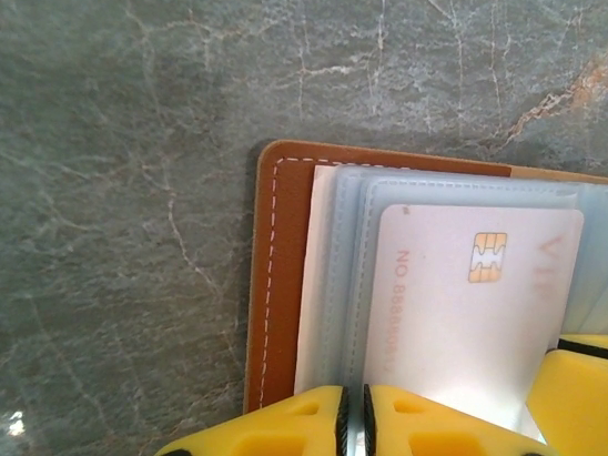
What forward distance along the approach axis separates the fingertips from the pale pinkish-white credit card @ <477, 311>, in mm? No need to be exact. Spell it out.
Twelve millimetres.

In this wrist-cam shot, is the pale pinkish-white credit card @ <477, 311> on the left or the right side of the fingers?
Right.

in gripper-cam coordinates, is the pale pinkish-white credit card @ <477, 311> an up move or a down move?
Up.

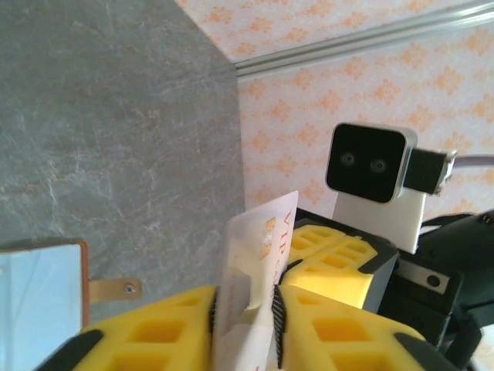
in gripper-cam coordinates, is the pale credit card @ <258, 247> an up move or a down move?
Up.

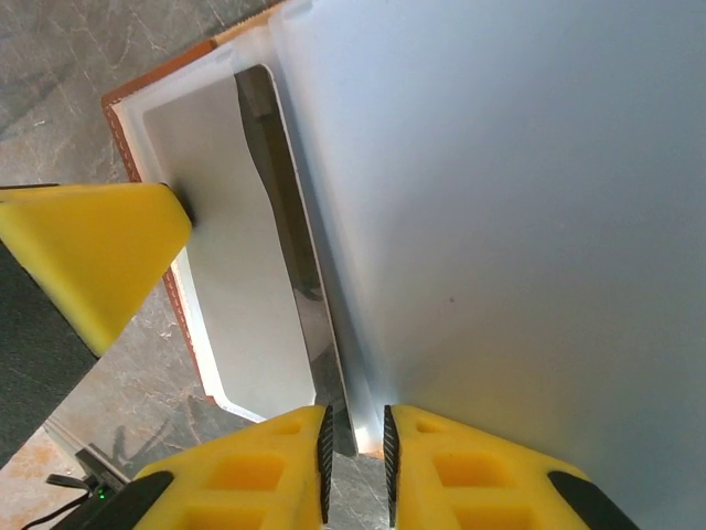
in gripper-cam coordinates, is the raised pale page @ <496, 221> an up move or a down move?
Up.

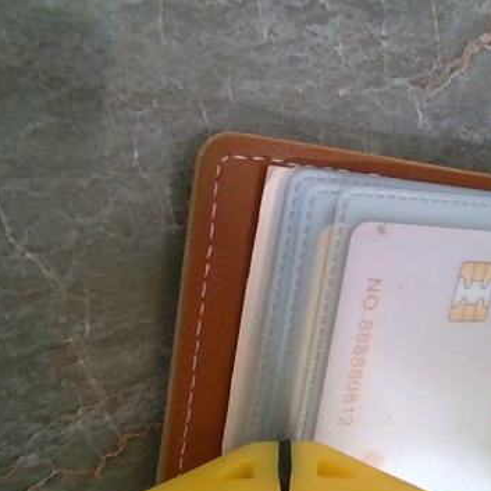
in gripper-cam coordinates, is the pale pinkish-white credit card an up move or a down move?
Up.

